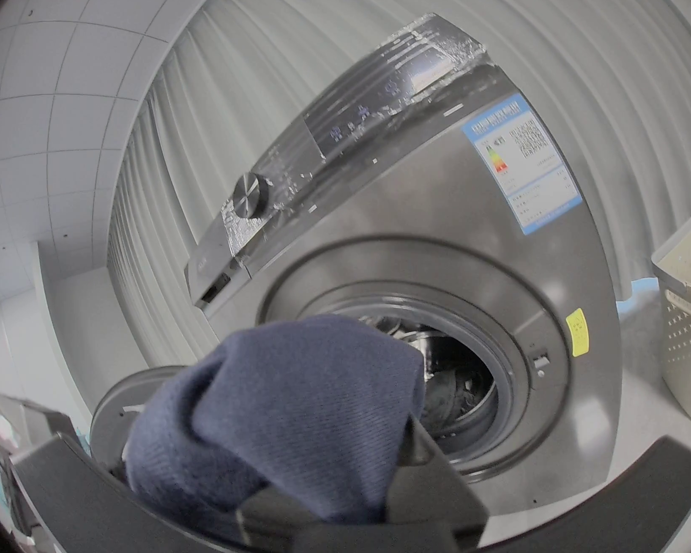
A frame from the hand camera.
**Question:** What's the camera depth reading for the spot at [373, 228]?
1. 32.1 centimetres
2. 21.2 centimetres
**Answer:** 2. 21.2 centimetres

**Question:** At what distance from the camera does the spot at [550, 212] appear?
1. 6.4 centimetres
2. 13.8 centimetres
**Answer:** 2. 13.8 centimetres

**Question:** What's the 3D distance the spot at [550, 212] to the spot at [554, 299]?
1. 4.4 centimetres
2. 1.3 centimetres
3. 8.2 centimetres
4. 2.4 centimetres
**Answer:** 3. 8.2 centimetres

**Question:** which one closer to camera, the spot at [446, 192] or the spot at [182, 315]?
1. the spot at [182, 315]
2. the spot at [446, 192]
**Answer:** 2. the spot at [446, 192]

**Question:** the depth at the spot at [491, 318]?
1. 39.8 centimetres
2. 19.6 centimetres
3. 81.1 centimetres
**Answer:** 2. 19.6 centimetres

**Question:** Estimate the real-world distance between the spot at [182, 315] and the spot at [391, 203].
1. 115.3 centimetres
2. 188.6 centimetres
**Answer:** 2. 188.6 centimetres

